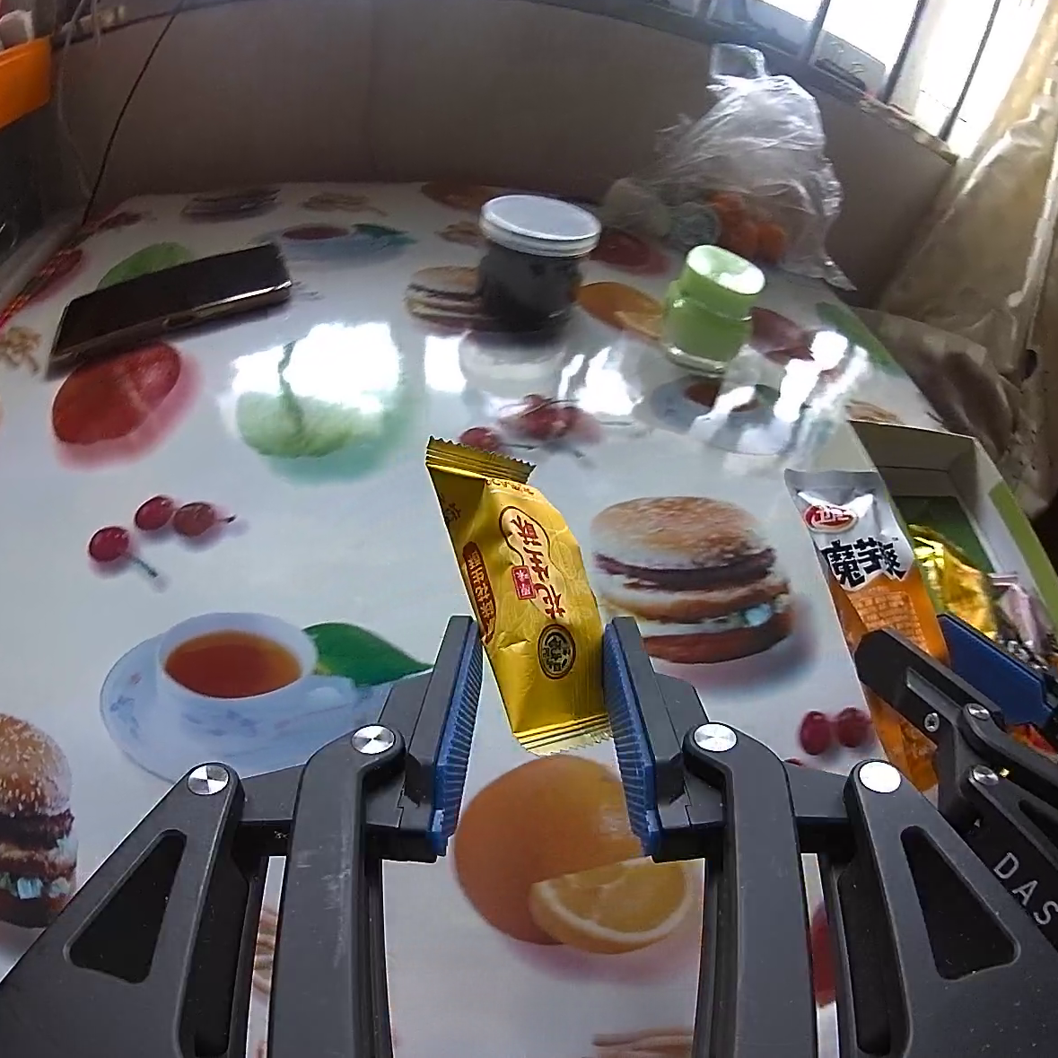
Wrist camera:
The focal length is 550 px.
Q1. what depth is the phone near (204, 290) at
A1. Close to 28 cm.

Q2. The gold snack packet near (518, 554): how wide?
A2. I'd put it at 3 cm.

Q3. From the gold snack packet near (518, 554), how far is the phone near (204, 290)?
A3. It comes to 29 cm.

